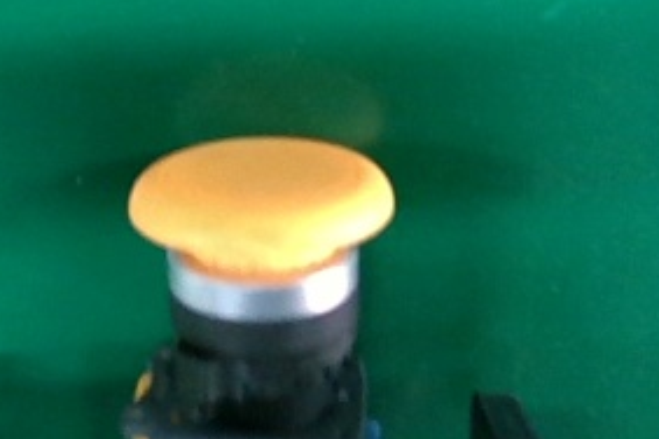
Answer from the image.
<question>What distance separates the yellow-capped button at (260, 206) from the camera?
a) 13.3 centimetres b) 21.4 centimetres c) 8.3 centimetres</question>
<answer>a</answer>
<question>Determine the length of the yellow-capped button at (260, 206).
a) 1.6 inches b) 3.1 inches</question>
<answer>a</answer>
